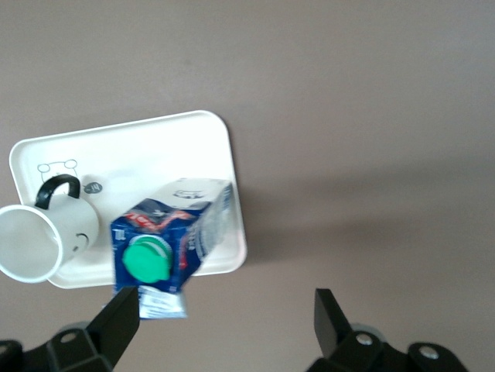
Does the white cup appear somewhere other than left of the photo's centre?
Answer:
no
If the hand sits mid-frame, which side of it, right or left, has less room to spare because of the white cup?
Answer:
left
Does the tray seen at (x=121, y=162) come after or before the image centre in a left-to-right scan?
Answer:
before
